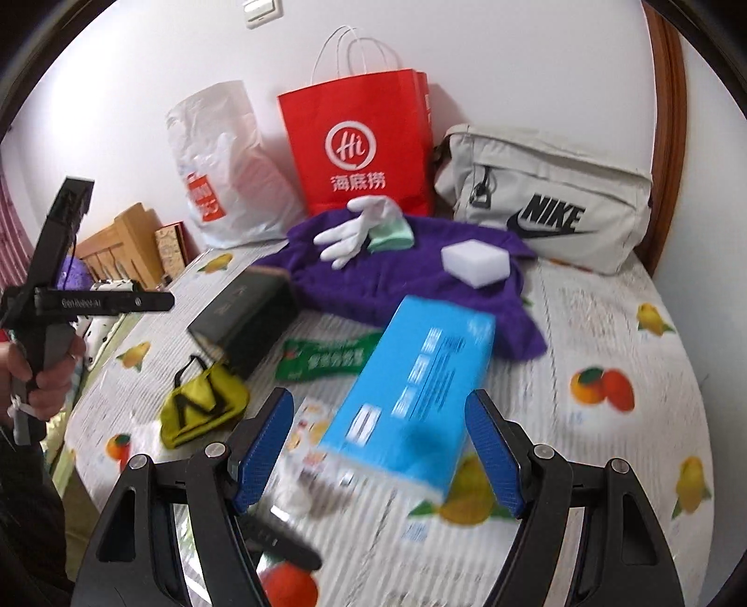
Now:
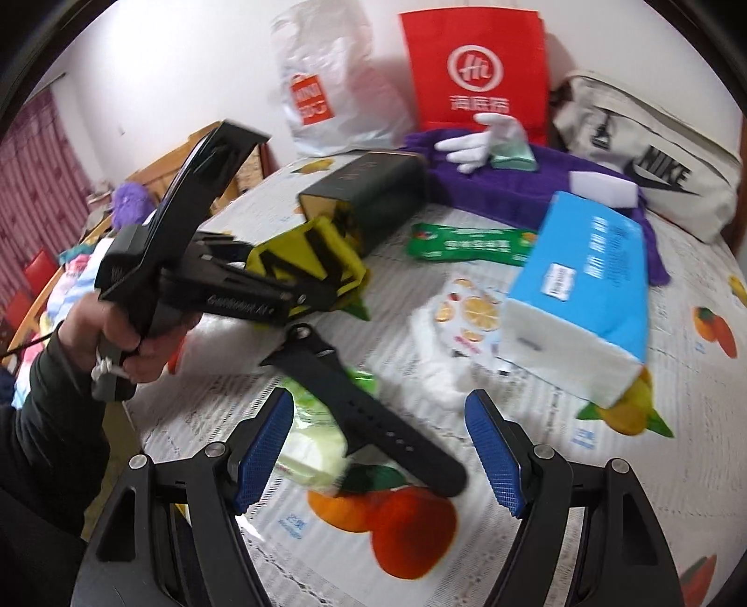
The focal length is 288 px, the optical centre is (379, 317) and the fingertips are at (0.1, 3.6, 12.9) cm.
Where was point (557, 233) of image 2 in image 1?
[384, 360]
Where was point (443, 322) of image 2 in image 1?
[293, 449]
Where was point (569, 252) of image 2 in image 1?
[386, 386]
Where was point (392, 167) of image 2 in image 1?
[256, 295]
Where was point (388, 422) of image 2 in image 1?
[259, 525]
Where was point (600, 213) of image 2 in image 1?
[440, 320]
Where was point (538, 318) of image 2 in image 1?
[343, 459]
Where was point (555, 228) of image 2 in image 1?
[384, 353]
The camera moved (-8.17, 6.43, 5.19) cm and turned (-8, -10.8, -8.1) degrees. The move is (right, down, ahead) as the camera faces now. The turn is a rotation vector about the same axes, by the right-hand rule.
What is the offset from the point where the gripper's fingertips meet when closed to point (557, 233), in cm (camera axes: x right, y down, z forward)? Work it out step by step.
In image 1: (384, 360)
Lens distortion: too large to triangulate
Estimated depth: about 16.2 cm
Right of the camera: about 12.0 cm
Down from the camera: about -5.7 cm
Offset = (right, down, depth) - fingertips = (12.0, -5.7, 16.2) - (0.1, 3.6, 12.9) = (11.9, -9.3, 3.3) cm
If I closed now, would that point be between the fingertips? no
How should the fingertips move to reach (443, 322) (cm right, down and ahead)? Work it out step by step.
In image 1: (293, 449)
Lens distortion: too large to triangulate
Estimated depth: about 18.0 cm
Right of the camera = (x - centre x) * depth / focal length = (443 - 379) * 18.0 / 288 = 4.0 cm
Down from the camera = (y - centre y) * depth / focal length = (322 - 317) * 18.0 / 288 = 0.3 cm
Offset = (right, down, depth) - fingertips = (4.0, 0.3, 18.0) - (0.1, 3.6, 12.9) = (3.9, -3.3, 5.1) cm
If I closed now, would that point be between the fingertips? no
